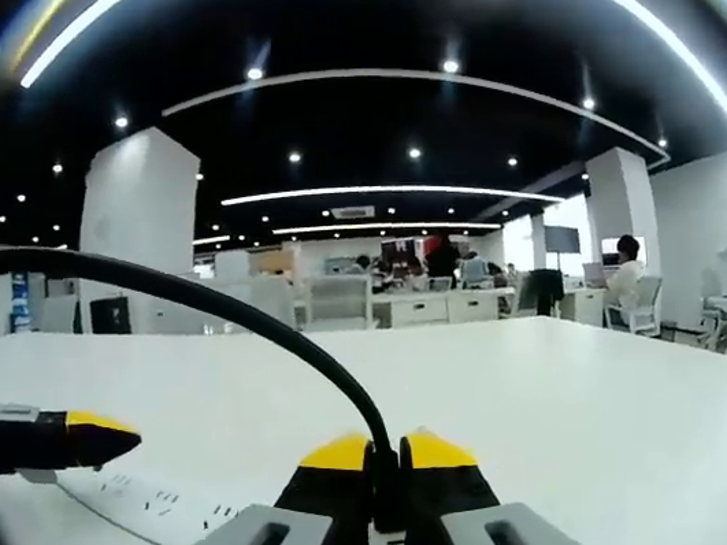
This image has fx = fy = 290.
Input: Please tell me the depth of pixel 474,386 as seen from the camera. (Unit: cm)
Output: 27.1
Input: Is pixel 163,230 nearer the camera than pixel 531,208, or is it the reverse?
Output: pixel 163,230
Input: Along the viewing direction, how far away is pixel 534,453 (cm)?
Output: 13.5
Input: In three-dimensional space, how far apart are pixel 223,482 and pixel 474,386 (cm)?
Output: 25.0
Input: Estimate how far from the lens pixel 227,226 is. (Unit: cm)
Output: 499.8
Input: Can you estimate how far pixel 534,453 is from pixel 531,208 (cm)?
Output: 606.8
Input: Now find how far pixel 227,226 is from pixel 233,345. (Unit: cm)
Output: 509.4
